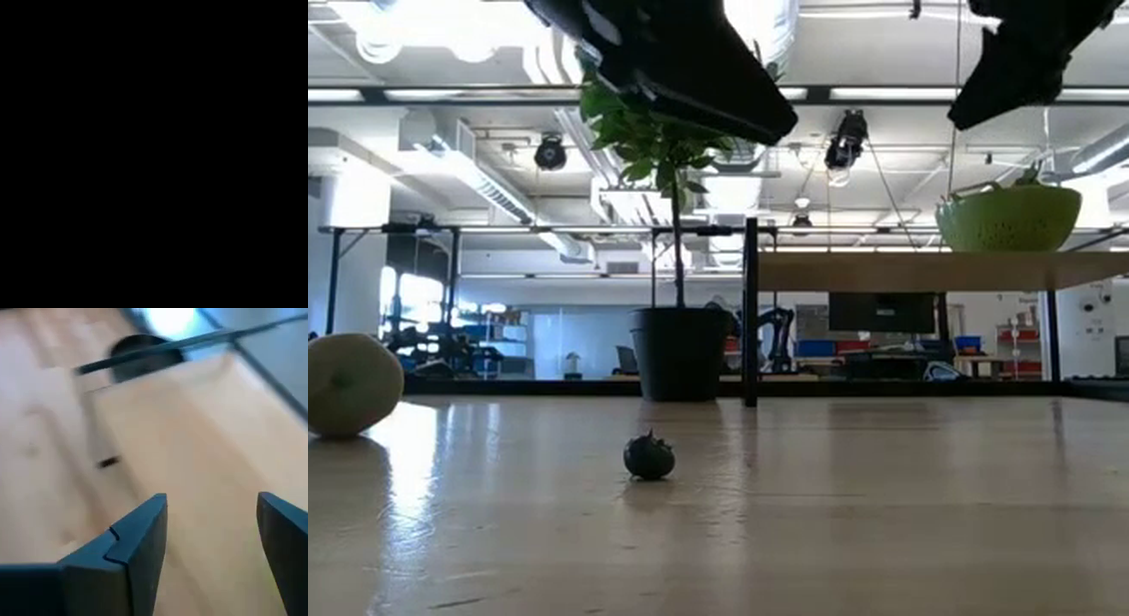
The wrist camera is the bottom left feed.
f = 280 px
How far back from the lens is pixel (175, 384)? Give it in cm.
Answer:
About 31.7 cm
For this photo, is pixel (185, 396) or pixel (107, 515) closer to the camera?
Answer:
Pixel (185, 396)
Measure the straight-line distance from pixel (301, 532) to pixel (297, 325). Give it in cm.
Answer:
About 262.5 cm
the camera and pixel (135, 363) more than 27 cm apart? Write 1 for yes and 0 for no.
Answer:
1
